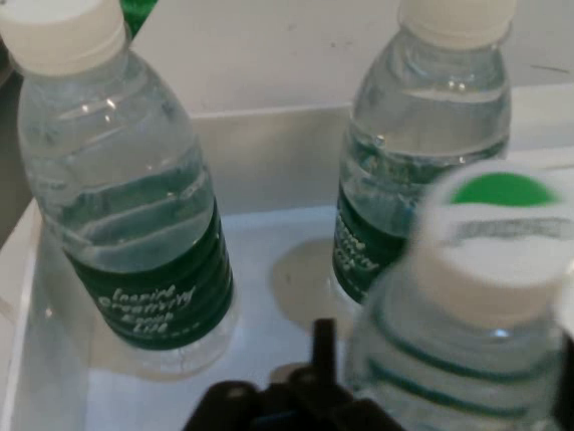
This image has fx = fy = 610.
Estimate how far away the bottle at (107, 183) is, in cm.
19.4
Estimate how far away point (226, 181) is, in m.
0.320
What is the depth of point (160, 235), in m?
0.207
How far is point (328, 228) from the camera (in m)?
0.342
